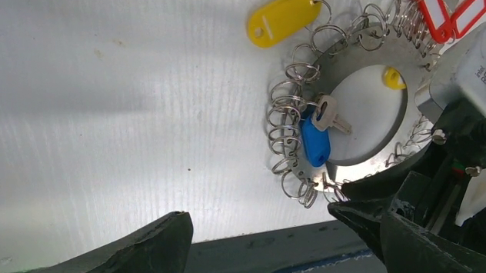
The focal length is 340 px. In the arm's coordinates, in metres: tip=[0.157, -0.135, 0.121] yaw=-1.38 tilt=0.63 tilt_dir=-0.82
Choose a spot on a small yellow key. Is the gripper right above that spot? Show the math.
Small yellow key: at (291, 11)
Spot straight below the gripper: (206, 134)
Offset right in the image ≈ 0.058 m
Offset up in the image ≈ 0.072 m
Image right, in the arm's axes = (cos(yaw), sin(yaw)) = (cos(-1.38), sin(-1.38)) = (0.190, -0.982)
Image up, in the arm's axes = (-sin(yaw), cos(yaw)) = (0.982, 0.190)
Move = offset right × image right + offset up × image up = 0.058 × (0.190, -0.982) + 0.072 × (0.982, 0.190) = (0.082, -0.043) m
New position = tip + move = (0.157, -0.135) + (0.082, -0.043) = (0.239, -0.178) m
Distance to move = √(0.082² + (-0.043)²) = 0.093 m
Lined up (within 0.02 m)? 0.093 ≥ 0.02, so no
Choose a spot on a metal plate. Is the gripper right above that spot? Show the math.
Metal plate: at (397, 54)
Spot straight below the gripper: (206, 134)
Offset right in the image ≈ 0.148 m
Offset up in the image ≈ 0.039 m
Image right, in the arm's axes = (cos(yaw), sin(yaw)) = (cos(-1.38), sin(-1.38)) = (0.190, -0.982)
Image up, in the arm's axes = (-sin(yaw), cos(yaw)) = (0.982, 0.190)
Move = offset right × image right + offset up × image up = 0.148 × (0.190, -0.982) + 0.039 × (0.982, 0.190) = (0.066, -0.138) m
New position = tip + move = (0.157, -0.135) + (0.066, -0.138) = (0.223, -0.273) m
Distance to move = √(0.066² + (-0.138)²) = 0.153 m
Lined up (within 0.02 m)? 0.153 ≥ 0.02, so no
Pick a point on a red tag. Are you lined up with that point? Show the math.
Red tag: at (476, 4)
Spot straight below the gripper: (206, 134)
Offset right in the image ≈ 0.224 m
Offset up in the image ≈ 0.071 m
Image right, in the arm's axes = (cos(yaw), sin(yaw)) = (cos(-1.38), sin(-1.38)) = (0.190, -0.982)
Image up, in the arm's axes = (-sin(yaw), cos(yaw)) = (0.982, 0.190)
Move = offset right × image right + offset up × image up = 0.224 × (0.190, -0.982) + 0.071 × (0.982, 0.190) = (0.112, -0.206) m
New position = tip + move = (0.157, -0.135) + (0.112, -0.206) = (0.269, -0.341) m
Distance to move = √(0.112² + (-0.206)²) = 0.234 m
Lined up (within 0.02 m)? 0.234 ≥ 0.02, so no
